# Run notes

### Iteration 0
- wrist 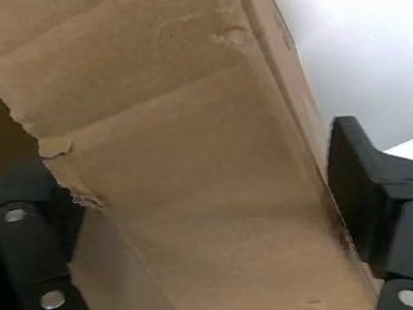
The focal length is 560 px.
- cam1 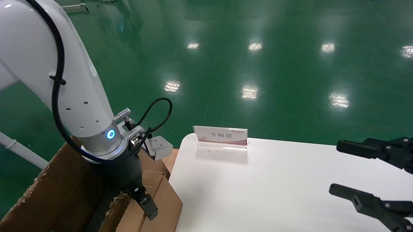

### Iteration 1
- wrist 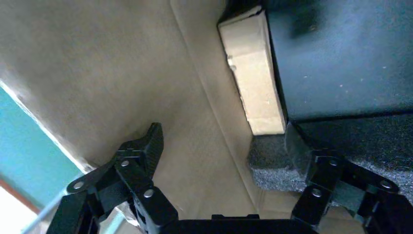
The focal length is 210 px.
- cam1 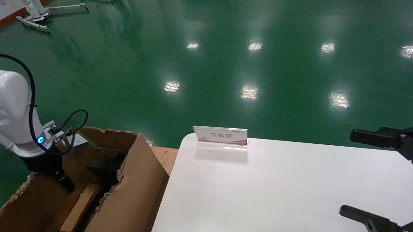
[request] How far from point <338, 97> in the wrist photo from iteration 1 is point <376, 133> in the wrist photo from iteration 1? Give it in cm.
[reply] approx. 6.1 cm
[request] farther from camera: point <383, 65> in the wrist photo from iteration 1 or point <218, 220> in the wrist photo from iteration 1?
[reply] point <383, 65> in the wrist photo from iteration 1
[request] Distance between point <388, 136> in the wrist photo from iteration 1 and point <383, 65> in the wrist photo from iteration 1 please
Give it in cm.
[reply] approx. 8.4 cm
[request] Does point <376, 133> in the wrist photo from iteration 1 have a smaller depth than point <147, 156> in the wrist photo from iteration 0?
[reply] no
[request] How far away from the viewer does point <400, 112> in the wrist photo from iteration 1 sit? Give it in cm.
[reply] approx. 26.4 cm
